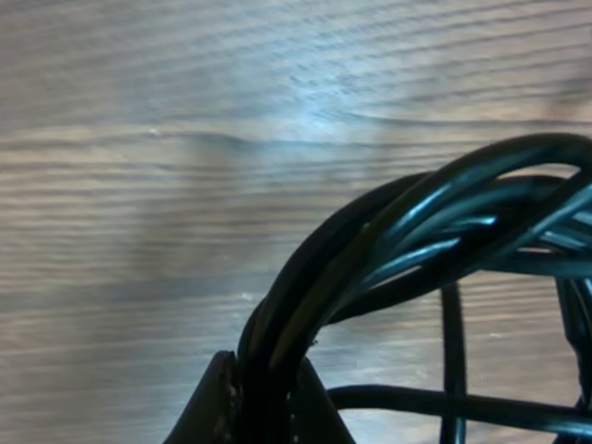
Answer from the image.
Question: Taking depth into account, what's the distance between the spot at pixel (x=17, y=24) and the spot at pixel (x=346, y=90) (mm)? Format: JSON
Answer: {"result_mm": 149}

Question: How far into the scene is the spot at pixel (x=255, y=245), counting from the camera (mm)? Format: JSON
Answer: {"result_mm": 213}

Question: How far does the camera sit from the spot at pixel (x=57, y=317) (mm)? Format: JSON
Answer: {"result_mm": 205}

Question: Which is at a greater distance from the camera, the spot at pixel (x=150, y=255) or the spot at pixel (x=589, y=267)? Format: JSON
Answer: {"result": "spot at pixel (x=150, y=255)"}

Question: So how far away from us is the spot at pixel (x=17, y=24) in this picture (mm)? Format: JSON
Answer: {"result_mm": 187}

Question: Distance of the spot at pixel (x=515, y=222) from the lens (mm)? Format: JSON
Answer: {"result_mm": 88}

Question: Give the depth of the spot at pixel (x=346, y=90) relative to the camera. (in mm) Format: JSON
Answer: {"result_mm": 209}

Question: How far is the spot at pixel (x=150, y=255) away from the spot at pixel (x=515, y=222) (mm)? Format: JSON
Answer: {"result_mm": 163}

